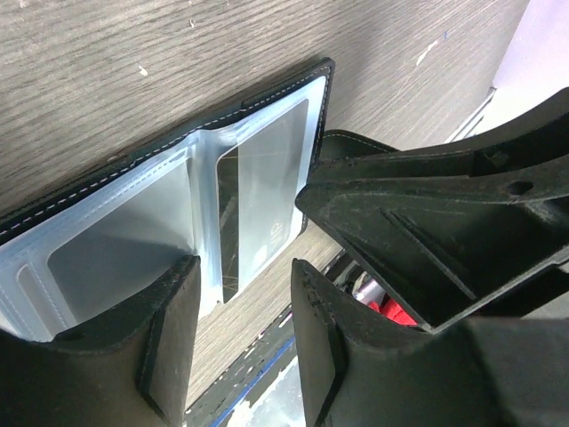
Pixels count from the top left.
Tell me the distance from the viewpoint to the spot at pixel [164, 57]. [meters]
Around 0.101 meters.
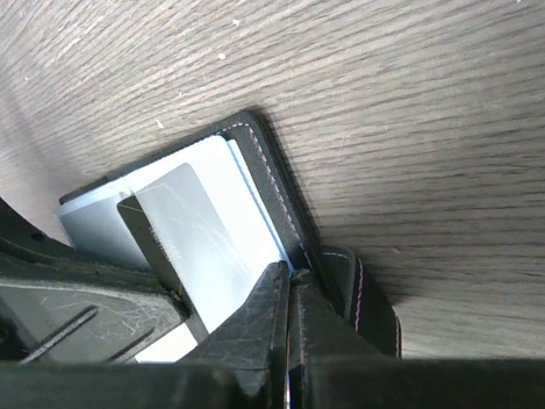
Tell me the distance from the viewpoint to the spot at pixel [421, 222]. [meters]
Around 0.115 meters.
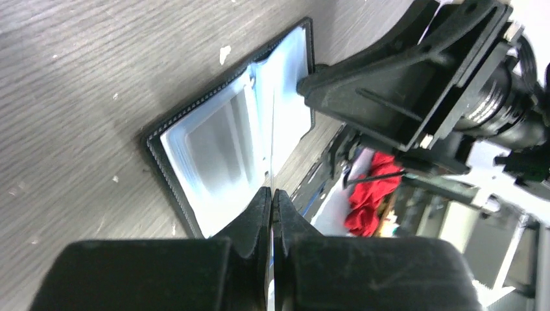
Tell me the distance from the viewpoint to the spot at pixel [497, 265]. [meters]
Around 0.768 meters.
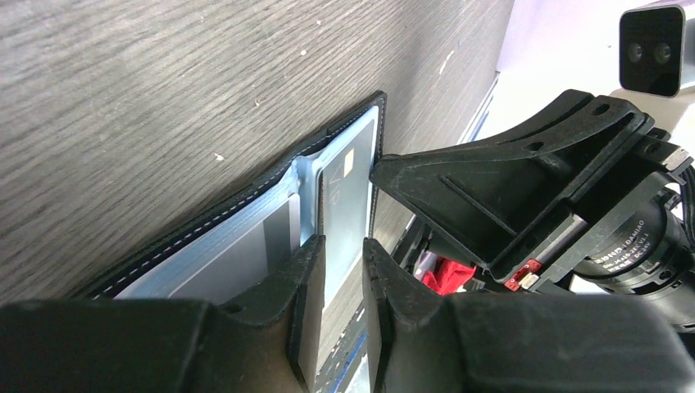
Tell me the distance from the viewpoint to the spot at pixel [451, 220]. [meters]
Around 0.191 meters.
